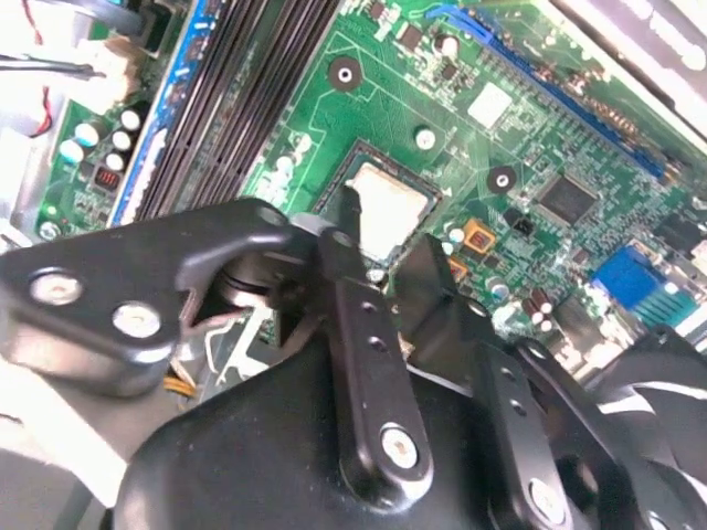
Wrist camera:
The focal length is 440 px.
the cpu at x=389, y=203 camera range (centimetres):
17.6
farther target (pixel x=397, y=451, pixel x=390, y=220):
pixel x=390, y=220
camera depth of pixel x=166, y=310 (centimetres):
7.3
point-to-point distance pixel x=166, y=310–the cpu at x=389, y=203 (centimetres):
11.7
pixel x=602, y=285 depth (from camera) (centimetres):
19.7
